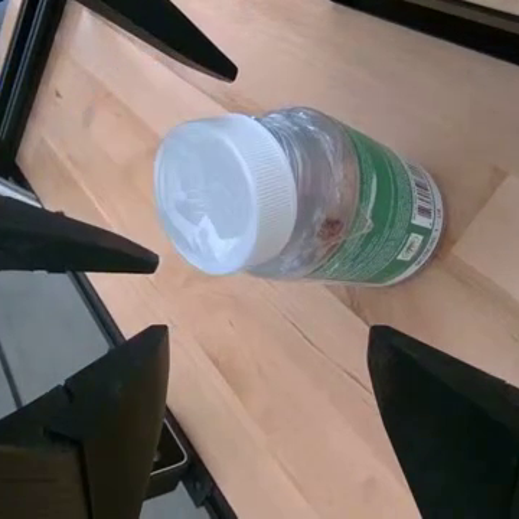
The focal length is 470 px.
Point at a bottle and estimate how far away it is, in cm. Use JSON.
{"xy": [300, 195], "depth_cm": 13.9}
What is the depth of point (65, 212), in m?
0.475
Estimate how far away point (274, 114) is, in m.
0.153
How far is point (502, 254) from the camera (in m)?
0.193
